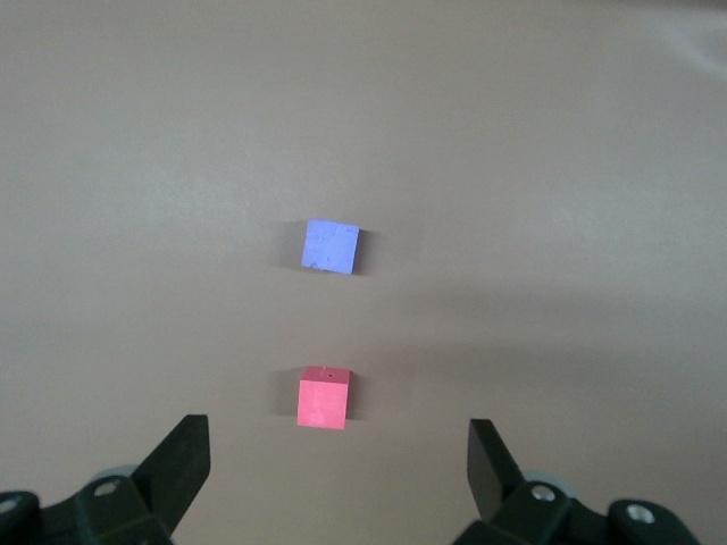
Input: Cropping in from just one edge, from which edge, top or bottom, would the pinkish-red cube at (x=324, y=385) survive longer than the purple-blue cube at (x=329, y=250)?
Output: Top.
Input: Once the picture is rotated 180 degrees, which would have the smaller top-origin y pixel value, the pinkish-red cube at (x=324, y=385) or the purple-blue cube at (x=329, y=250)?
Output: The pinkish-red cube.
